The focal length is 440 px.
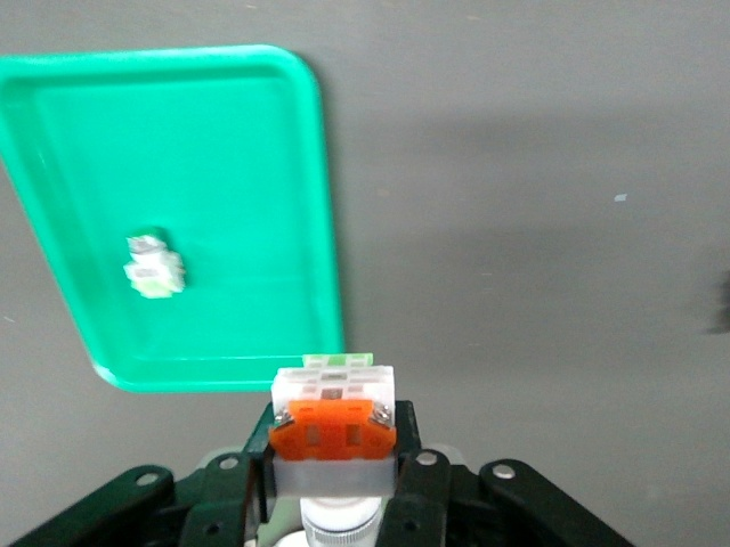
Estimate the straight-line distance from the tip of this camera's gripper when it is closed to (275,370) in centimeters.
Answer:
33.0

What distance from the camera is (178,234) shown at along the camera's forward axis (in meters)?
0.42

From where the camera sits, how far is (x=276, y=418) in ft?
0.43

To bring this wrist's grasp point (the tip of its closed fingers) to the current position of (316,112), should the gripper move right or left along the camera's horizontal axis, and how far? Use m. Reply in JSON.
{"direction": "left", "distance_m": 0.030}

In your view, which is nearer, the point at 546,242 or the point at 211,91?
the point at 211,91

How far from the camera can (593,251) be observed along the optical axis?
1.376 feet

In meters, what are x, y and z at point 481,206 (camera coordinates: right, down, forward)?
(0.103, -0.065, 0.401)

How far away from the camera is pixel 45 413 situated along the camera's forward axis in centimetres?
54.0

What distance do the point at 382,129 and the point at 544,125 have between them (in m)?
0.14

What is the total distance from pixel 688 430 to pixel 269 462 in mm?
592

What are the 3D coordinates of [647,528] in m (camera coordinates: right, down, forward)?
(0.397, 0.356, 0.624)

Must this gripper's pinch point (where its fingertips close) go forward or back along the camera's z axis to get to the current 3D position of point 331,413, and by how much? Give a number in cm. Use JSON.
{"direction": "back", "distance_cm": 4.2}

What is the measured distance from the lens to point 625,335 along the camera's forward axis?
1.529ft

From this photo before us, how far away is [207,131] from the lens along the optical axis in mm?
373

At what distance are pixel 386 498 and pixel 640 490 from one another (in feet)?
1.97

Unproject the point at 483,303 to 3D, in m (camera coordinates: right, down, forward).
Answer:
(0.117, 0.026, 0.452)

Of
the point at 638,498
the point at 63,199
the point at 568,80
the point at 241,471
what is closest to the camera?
the point at 241,471

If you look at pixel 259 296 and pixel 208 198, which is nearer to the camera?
pixel 208 198

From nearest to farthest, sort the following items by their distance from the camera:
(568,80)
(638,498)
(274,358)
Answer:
(568,80), (274,358), (638,498)

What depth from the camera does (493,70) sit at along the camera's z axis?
34.7cm

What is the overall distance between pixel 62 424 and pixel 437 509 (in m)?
0.62

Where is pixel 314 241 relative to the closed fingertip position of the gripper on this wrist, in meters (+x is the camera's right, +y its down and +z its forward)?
(-0.037, -0.095, 0.224)

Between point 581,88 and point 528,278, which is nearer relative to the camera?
point 581,88

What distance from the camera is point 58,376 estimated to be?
0.51 m

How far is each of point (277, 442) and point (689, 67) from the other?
410 mm

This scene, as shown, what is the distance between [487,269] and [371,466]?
0.33m

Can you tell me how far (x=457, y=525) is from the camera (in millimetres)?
107
